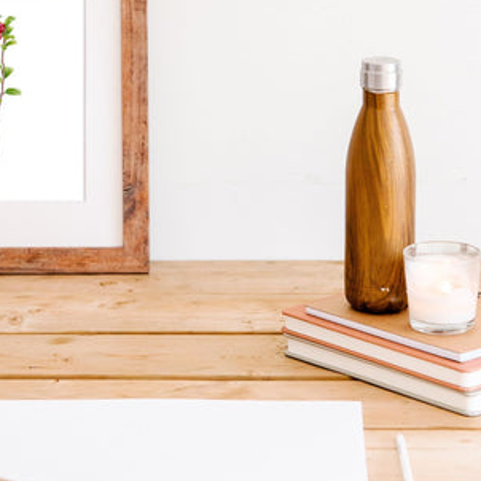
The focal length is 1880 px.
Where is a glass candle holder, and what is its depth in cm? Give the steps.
Position in the image: (441, 285)
Edges: (441, 241), (441, 333)
Size in pixels = 333 - 241 = 92 px
Physical size ~ 8.9 cm
Depth = focal length * physical size / size in pixels = 1880 * 8.9 / 92 = 181.9 cm
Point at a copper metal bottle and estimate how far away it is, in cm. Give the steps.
Position in the image: (379, 195)
Edges: (376, 312), (383, 58)
Size in pixels = sqrt((383 - 376)**2 + (312 - 58)**2) = 254 px
Physical size ~ 25.5 cm
Depth = focal length * physical size / size in pixels = 1880 * 25.5 / 254 = 188.7 cm
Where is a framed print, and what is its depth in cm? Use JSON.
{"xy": [3, 96], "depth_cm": 221.2}
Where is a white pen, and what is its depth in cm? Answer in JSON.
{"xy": [406, 469], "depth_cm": 163.3}
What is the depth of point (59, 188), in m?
2.221
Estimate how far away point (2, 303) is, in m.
2.089
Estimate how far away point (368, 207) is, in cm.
188.7
